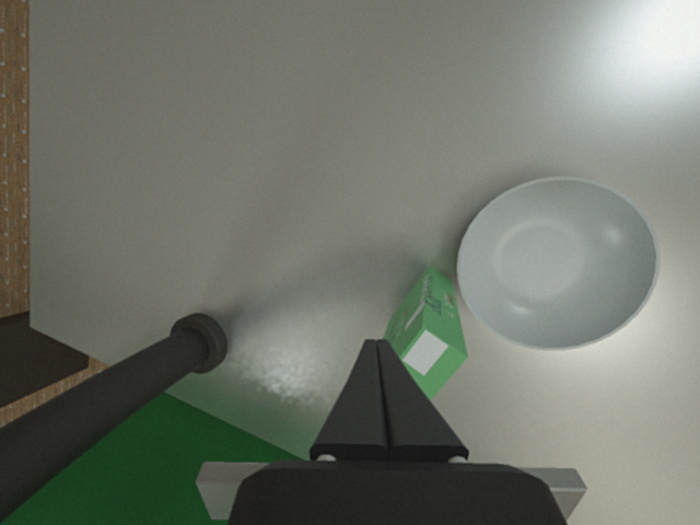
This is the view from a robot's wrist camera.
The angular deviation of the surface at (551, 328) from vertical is 48°.
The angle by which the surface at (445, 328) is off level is 90°.
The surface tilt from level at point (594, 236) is 28°.
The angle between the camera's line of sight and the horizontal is 71°.
